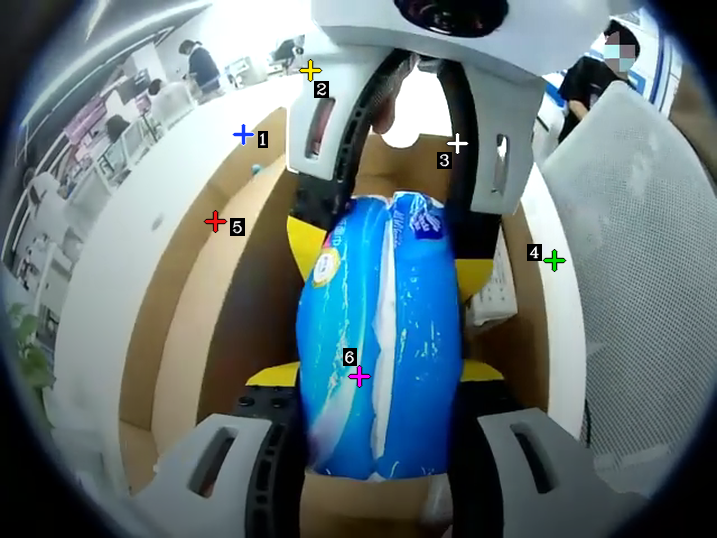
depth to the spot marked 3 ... 83 millimeters
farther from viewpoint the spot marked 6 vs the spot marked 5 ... the spot marked 5
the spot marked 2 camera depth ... 67 millimeters
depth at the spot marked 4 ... 193 millimeters
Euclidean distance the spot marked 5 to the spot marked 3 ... 260 millimeters
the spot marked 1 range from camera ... 389 millimeters
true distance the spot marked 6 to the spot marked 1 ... 504 millimeters
